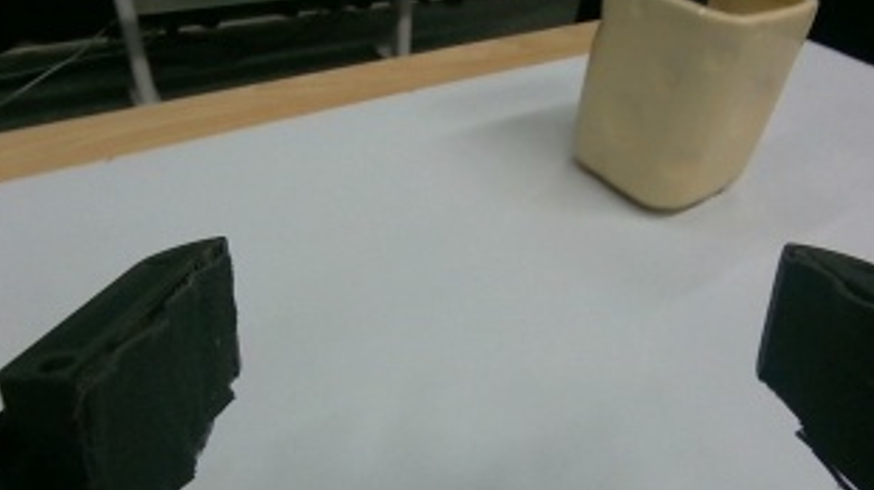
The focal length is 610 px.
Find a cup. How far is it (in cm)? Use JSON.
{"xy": [692, 77], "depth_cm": 28.6}
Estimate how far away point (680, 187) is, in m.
0.32
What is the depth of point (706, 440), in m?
0.23
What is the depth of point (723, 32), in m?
0.27
